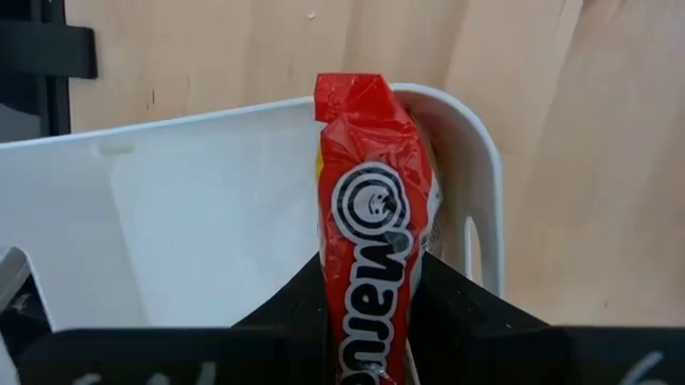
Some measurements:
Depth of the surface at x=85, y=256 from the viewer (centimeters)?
The surface at x=85, y=256 sits about 19.1 centimeters away.
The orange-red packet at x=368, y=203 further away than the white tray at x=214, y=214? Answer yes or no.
No.
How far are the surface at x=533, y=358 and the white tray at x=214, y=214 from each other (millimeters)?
I get 167 millimeters.
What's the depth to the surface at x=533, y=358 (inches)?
1.7 inches or so.
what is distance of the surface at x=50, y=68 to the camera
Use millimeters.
It's 172 millimeters away.
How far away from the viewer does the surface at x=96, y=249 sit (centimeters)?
Its depth is about 19.3 centimeters.
